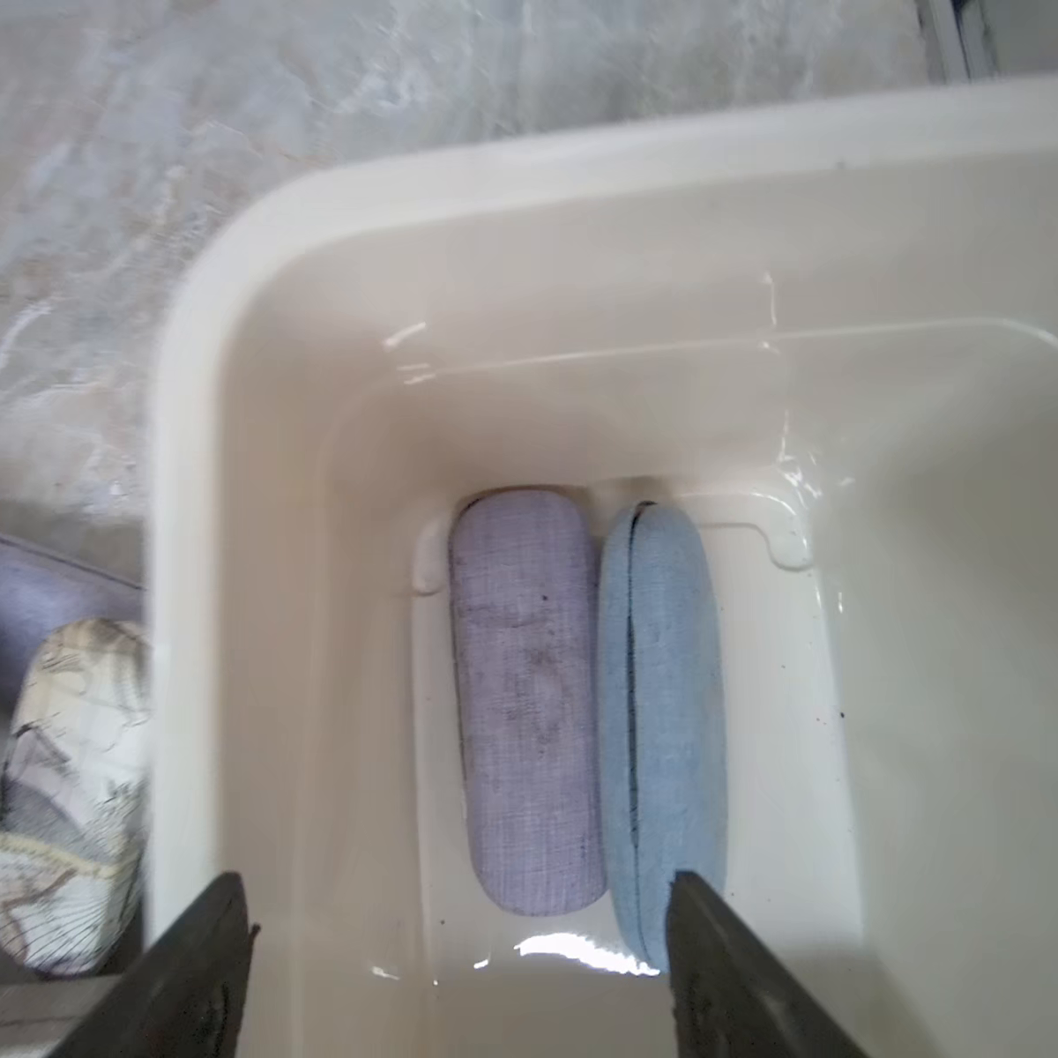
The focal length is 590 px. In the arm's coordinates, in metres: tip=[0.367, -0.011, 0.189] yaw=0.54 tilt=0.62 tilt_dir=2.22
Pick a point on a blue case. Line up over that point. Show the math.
Blue case: pixel (664, 732)
Spot straight below the gripper: (479, 758)
Error right in the picture ≈ 0.068 m
Error up in the picture ≈ 0.012 m
Picture right, in the arm's axes = (cos(yaw), sin(yaw)) = (cos(0.54), sin(0.54)) = (0.858, 0.514)
Picture up, in the arm's axes = (-sin(yaw), cos(yaw)) = (-0.514, 0.858)
Move = error right × picture right + error up × picture up = 0.068 × (0.858, 0.514) + 0.012 × (-0.514, 0.858) = (0.052, 0.045) m
New position = tip + move = (0.367, -0.011) + (0.052, 0.045) = (0.419, 0.034) m
Length of the move = √(0.052² + 0.045²) = 0.069 m
Lined up before the move (within 0.02 m)? 0.069 ≥ 0.02, so no
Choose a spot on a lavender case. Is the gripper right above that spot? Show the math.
Lavender case: pixel (522, 705)
Spot straight below the gripper: (479, 758)
Error right in the picture ≈ 0.017 m
Error up in the picture ≈ 0.019 m
Picture right, in the arm's axes = (cos(yaw), sin(yaw)) = (cos(0.54), sin(0.54)) = (0.858, 0.514)
Picture up, in the arm's axes = (-sin(yaw), cos(yaw)) = (-0.514, 0.858)
Move = error right × picture right + error up × picture up = 0.017 × (0.858, 0.514) + 0.019 × (-0.514, 0.858) = (0.005, 0.025) m
New position = tip + move = (0.367, -0.011) + (0.005, 0.025) = (0.372, 0.014) m
Length of the move = √(0.005² + 0.025²) = 0.025 m
Lined up (within 0.02 m)? 0.025 ≥ 0.02, so no
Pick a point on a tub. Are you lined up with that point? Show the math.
Tub: pixel (168, 586)
Spot straight below the gripper: (479, 758)
Error right in the picture ≈ -0.051 m
Error up in the picture ≈ 0.047 m
Picture right, in the arm's axes = (cos(yaw), sin(yaw)) = (cos(0.54), sin(0.54)) = (0.858, 0.514)
Picture up, in the arm's axes = (-sin(yaw), cos(yaw)) = (-0.514, 0.858)
Move = error right × picture right + error up × picture up = -0.051 × (0.858, 0.514) + 0.047 × (-0.514, 0.858) = (-0.068, 0.014) m
New position = tip + move = (0.367, -0.011) + (-0.068, 0.014) = (0.299, 0.003) m
Length of the move = √((-0.068)² + 0.014²) = 0.069 m
Lined up (within 0.02 m)? 0.069 ≥ 0.02, so no
